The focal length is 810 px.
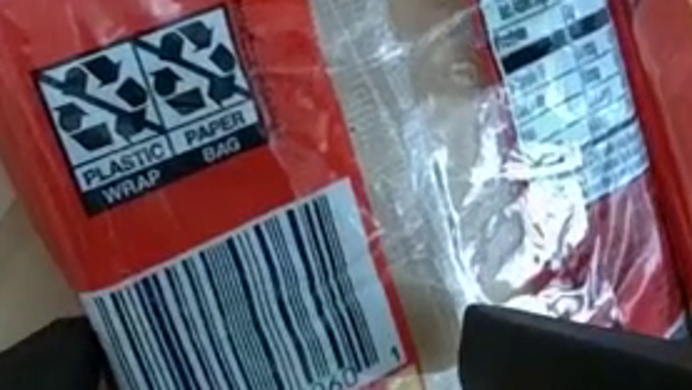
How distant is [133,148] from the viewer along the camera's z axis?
0.304 ft

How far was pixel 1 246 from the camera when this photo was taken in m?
0.091

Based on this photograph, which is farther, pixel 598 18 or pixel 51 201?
pixel 598 18

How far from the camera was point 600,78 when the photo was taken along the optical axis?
0.132 m

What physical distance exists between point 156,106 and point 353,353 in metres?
0.042

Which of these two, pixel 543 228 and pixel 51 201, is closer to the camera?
pixel 51 201

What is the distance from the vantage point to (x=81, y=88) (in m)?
0.089

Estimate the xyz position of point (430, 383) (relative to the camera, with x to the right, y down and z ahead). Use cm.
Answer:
(1.1, 2.6, 11.5)

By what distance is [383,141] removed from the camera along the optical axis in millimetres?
111

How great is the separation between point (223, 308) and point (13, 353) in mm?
26

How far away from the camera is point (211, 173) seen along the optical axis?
0.098m

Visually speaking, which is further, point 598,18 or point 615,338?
point 598,18

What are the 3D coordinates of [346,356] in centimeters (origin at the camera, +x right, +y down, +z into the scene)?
(0.0, 2.1, 10.8)

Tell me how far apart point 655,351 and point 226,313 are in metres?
0.047

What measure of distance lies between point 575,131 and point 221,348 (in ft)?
0.212

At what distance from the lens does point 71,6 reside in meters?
0.088

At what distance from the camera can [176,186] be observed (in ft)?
0.313

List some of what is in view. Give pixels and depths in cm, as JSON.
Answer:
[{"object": "barcoded red packet", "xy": [191, 226], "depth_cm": 9.7}]
